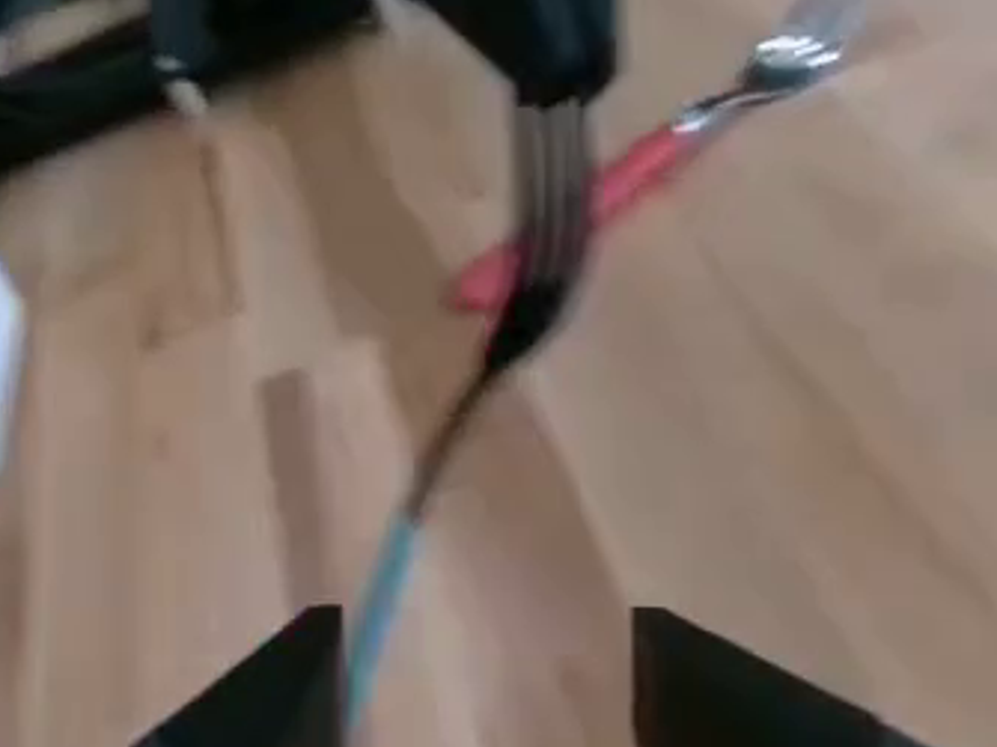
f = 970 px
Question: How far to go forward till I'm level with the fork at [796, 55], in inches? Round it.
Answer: 11 in

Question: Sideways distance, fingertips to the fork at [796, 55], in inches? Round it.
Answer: 5 in to the right

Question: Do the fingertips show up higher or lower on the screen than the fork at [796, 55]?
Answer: lower

